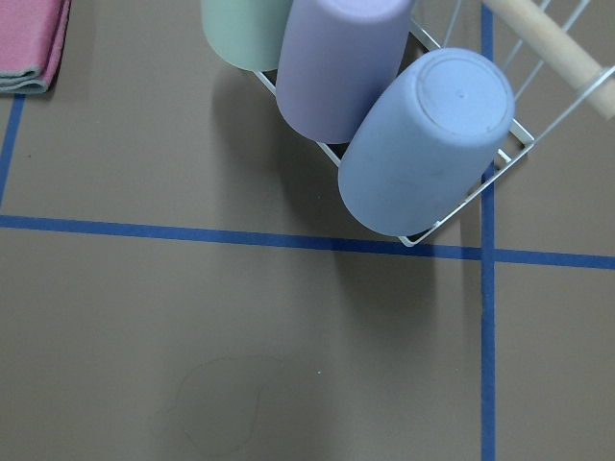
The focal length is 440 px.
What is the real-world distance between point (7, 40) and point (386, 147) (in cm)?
35.9

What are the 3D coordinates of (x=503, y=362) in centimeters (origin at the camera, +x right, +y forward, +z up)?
(14.6, 33.1, -10.0)

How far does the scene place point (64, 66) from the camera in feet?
1.267

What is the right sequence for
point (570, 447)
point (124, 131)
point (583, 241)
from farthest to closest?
1. point (124, 131)
2. point (583, 241)
3. point (570, 447)

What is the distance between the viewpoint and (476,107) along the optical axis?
0.650 ft

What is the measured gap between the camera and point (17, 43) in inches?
14.87

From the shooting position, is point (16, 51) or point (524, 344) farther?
point (16, 51)

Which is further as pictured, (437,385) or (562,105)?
(562,105)

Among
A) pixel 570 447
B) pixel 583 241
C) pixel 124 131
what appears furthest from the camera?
pixel 124 131

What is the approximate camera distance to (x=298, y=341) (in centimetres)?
33.7

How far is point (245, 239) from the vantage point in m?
0.353

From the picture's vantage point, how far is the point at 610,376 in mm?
328

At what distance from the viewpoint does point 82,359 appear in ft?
1.108

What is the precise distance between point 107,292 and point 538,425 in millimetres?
340

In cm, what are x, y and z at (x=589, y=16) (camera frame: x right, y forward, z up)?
(24.6, 38.5, 18.5)

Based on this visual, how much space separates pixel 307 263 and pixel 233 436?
0.455 ft

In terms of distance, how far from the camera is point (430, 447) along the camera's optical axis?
0.321 m

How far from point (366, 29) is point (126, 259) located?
252 mm

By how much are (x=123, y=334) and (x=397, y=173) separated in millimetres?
246

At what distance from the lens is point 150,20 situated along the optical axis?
15.49 inches

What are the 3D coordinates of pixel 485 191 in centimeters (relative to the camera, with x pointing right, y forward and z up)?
(14.3, 35.6, 3.0)

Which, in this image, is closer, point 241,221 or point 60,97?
point 241,221

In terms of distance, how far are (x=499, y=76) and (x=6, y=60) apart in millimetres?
393
